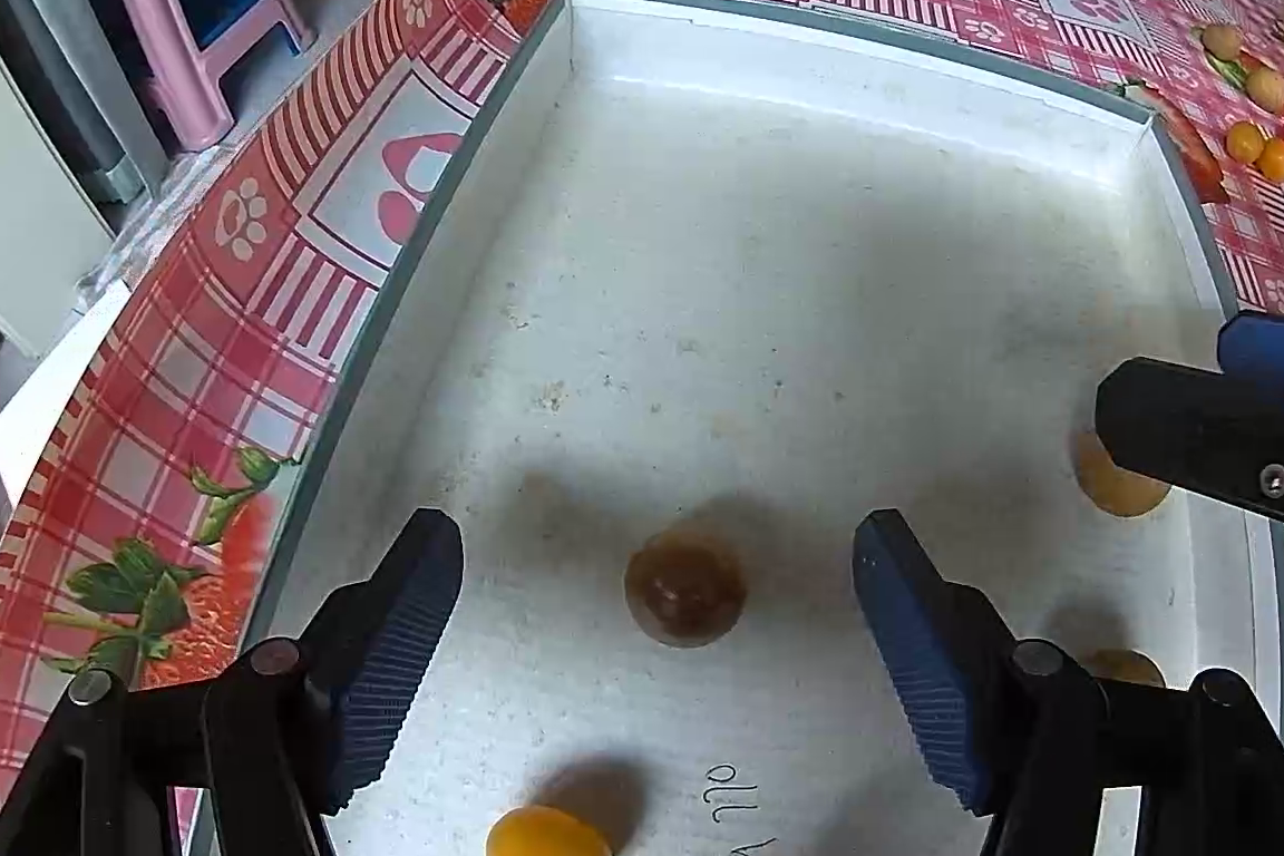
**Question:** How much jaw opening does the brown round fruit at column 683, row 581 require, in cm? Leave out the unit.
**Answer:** 2.1

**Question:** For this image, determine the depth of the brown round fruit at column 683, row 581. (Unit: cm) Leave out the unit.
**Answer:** 11.4

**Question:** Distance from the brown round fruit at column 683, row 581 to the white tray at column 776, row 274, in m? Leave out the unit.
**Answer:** 0.090

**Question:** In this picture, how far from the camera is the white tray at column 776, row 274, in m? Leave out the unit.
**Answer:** 0.177

